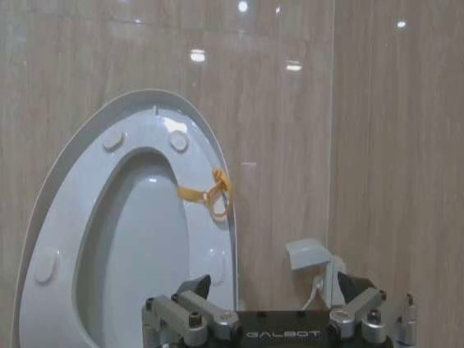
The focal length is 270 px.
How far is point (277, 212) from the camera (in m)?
0.845
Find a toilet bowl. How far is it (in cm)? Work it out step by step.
Pixel: (113, 238)
Edge pixels: (25, 240), (234, 243)
Apparent span = √((234 − 25)² + (243 − 240)²) = 209 px
Real span ≈ 38.2 cm
Distance = focal length × real span ÷ apparent span = 270 × 38.2 ÷ 209 = 49.3 cm
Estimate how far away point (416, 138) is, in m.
0.427
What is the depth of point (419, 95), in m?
0.426
